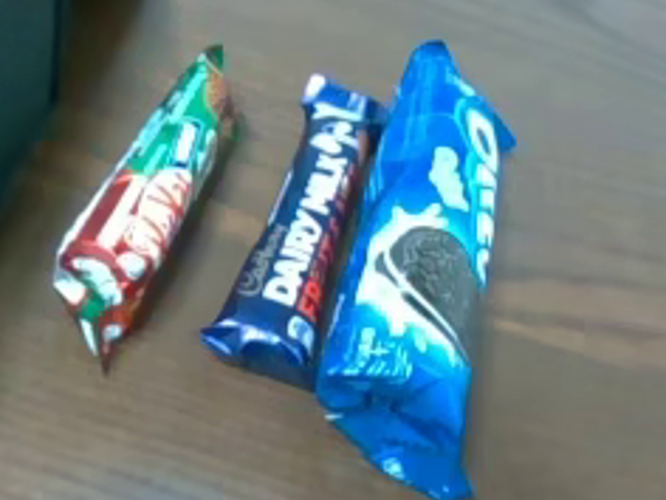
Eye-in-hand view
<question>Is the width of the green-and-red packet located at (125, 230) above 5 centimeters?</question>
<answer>nope</answer>
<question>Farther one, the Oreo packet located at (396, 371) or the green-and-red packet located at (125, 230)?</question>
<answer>the green-and-red packet</answer>
